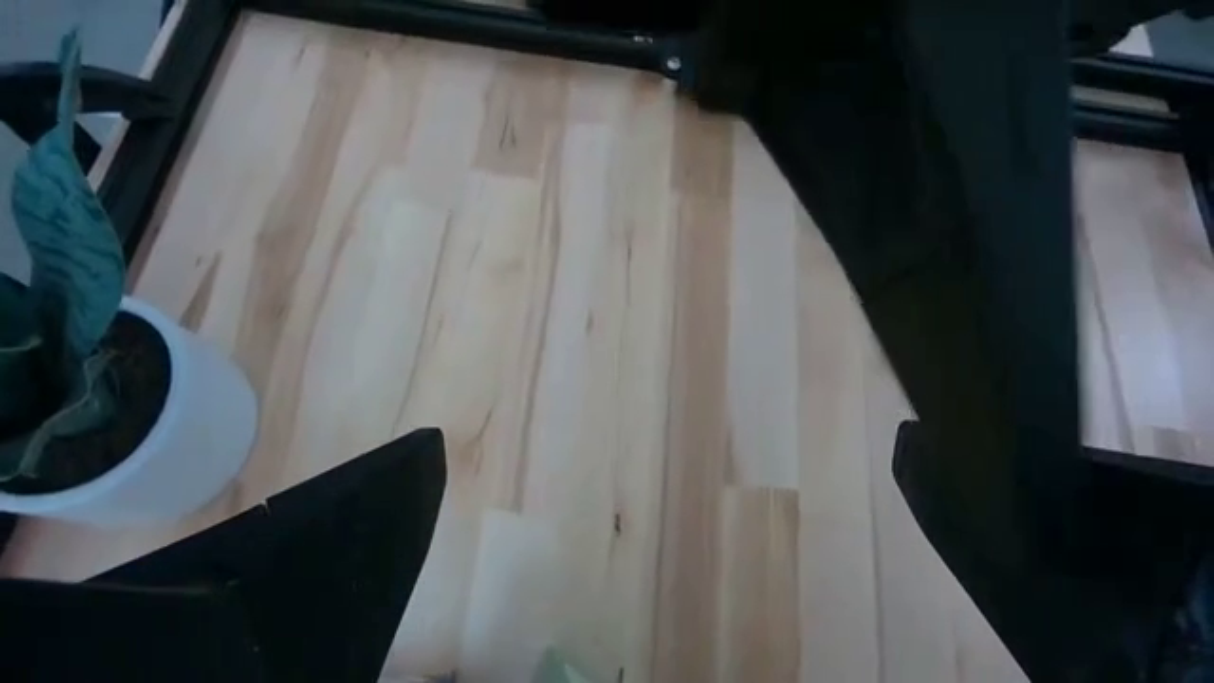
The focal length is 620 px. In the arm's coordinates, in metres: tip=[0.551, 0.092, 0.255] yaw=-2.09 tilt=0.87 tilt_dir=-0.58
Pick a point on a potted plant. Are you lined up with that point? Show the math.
Potted plant: at (114, 410)
Spot straight below the gripper: (603, 612)
Offset right in the picture ≈ -0.212 m
Offset up in the picture ≈ 0.067 m
Picture right, in the arm's axes = (cos(yaw), sin(yaw)) = (cos(-2.09), sin(-2.09)) = (-0.496, -0.868)
Picture up, in the arm's axes = (-sin(yaw), cos(yaw)) = (0.868, -0.496)
Move = offset right * picture right + offset up * picture up = -0.212 * (-0.496, -0.868) + 0.067 * (0.868, -0.496) = (0.163, 0.151) m
New position = tip + move = (0.551, 0.092) + (0.163, 0.151) = (0.714, 0.243) m
Length of the move = sqrt(0.163^2 + 0.151^2) = 0.222 m
Lined up (within 0.02 m)? 0.222 >= 0.02, so no
